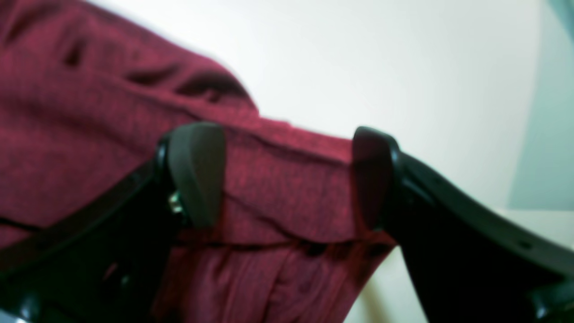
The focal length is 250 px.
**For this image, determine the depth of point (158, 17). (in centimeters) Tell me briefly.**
Roughly 13.2 centimetres from the viewpoint.

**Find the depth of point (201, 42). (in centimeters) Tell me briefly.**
I'd say 13.6 centimetres.

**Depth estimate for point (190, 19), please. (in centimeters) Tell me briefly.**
13.8 centimetres or so.

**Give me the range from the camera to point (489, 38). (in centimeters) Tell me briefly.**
22.9 centimetres from the camera.

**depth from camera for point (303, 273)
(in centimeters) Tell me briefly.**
Depth: 13.7 centimetres.

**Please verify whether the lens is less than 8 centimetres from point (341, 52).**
no

